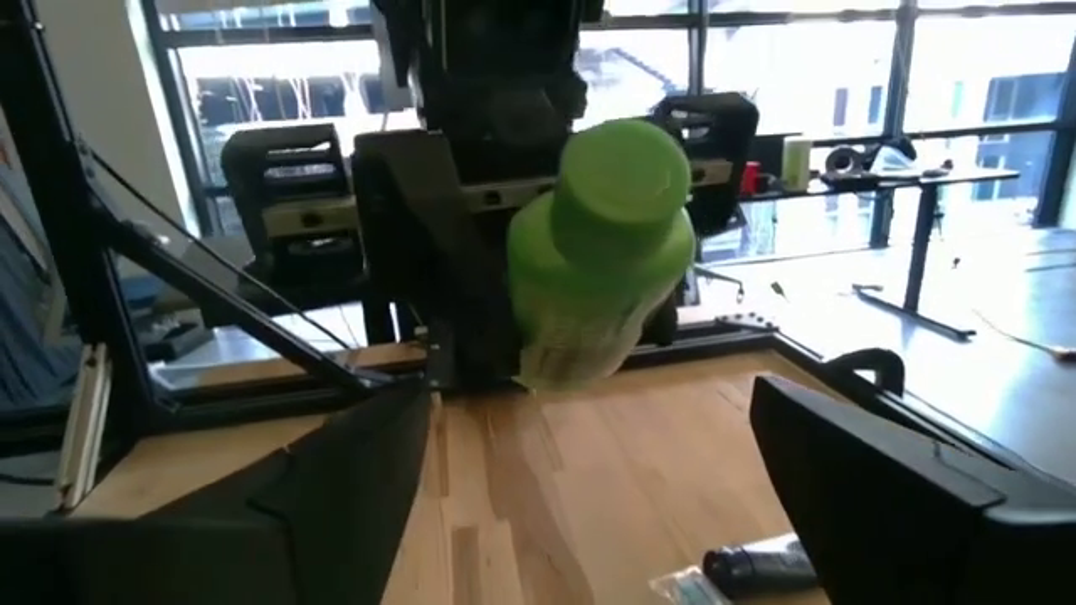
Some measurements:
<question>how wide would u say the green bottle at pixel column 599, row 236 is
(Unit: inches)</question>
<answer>1.3 inches</answer>
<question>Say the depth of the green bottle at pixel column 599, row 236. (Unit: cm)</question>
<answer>9.3 centimeters</answer>
